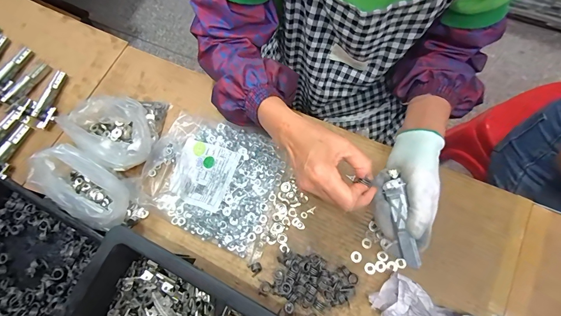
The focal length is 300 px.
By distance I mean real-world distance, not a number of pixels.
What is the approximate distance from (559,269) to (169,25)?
5.397ft

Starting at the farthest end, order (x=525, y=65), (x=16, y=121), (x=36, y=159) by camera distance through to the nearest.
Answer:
(x=525, y=65), (x=16, y=121), (x=36, y=159)

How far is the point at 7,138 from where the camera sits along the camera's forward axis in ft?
1.695

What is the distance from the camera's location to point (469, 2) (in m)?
0.374

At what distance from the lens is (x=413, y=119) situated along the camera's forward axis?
1.302ft

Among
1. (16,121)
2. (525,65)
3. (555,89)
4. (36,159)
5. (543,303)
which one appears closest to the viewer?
(543,303)

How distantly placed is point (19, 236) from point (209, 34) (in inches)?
16.56

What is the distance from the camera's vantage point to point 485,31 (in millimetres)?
396

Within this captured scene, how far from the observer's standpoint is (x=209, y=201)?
1.460ft

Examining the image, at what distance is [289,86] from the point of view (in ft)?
1.378

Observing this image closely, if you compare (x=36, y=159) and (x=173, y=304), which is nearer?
(x=173, y=304)

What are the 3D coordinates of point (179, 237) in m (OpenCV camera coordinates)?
(-0.158, 0.124, 0.460)

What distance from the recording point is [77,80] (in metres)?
0.562

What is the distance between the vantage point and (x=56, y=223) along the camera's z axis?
0.444 metres

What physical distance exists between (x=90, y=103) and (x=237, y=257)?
13.77 inches

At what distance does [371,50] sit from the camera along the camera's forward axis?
422 mm

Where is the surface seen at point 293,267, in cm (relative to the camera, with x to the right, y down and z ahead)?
(1.9, 15.8, 42.5)

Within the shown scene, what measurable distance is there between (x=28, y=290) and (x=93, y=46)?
441 mm

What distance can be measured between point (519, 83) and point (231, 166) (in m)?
1.386

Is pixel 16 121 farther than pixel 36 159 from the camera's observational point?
Yes

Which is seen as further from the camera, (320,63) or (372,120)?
(372,120)

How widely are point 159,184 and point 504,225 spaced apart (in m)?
0.526

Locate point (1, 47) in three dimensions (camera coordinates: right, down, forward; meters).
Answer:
(-0.555, -0.219, 0.588)
